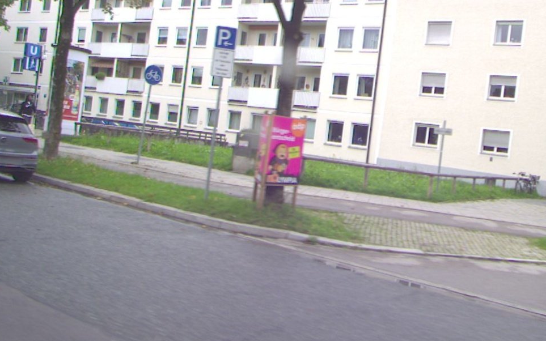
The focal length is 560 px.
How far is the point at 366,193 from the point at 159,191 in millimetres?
6591

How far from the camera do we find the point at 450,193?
17.9m

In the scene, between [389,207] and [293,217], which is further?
[389,207]

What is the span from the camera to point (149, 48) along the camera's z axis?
47.9 meters

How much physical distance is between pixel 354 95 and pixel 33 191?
25.2m

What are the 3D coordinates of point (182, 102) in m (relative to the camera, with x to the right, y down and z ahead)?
(-6.74, -5.08, 45.10)

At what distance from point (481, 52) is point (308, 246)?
80.1 ft

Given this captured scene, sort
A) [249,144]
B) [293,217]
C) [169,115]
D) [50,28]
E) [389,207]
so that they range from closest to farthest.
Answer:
[293,217], [389,207], [249,144], [169,115], [50,28]

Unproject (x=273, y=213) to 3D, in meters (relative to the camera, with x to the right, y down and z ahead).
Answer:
(0.03, 0.73, 10.19)

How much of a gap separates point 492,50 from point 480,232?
2052cm

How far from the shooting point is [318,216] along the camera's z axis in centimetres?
1121

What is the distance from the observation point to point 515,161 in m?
28.1

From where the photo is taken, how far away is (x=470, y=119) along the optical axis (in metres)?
29.8

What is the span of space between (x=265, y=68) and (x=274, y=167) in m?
32.0

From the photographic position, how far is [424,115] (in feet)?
104

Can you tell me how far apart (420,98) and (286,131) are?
76.6 ft

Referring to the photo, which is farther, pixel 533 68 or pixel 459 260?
pixel 533 68

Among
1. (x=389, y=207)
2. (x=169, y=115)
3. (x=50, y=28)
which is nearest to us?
(x=389, y=207)

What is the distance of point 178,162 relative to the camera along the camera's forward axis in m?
20.0

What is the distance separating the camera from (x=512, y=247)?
10.3 metres

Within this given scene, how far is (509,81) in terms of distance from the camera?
2856cm

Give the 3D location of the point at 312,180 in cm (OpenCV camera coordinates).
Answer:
(123, 32, 1721)

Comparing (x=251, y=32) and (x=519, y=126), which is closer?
(x=519, y=126)
